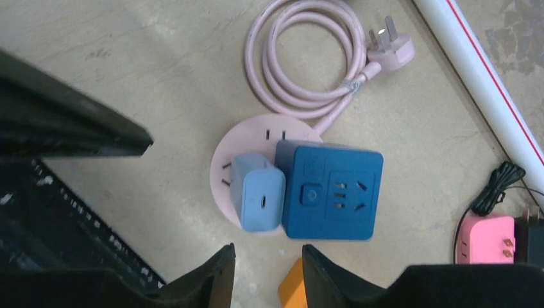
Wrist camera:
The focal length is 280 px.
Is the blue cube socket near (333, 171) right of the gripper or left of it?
Compared with the jaws, the blue cube socket near (333, 171) is off to the right.
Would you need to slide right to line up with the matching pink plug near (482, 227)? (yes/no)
yes
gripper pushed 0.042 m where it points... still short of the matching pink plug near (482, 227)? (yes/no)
yes
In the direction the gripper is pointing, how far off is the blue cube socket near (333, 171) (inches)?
For the fingertips to be even with the blue cube socket near (333, 171), the arm must advance 1.1 in.
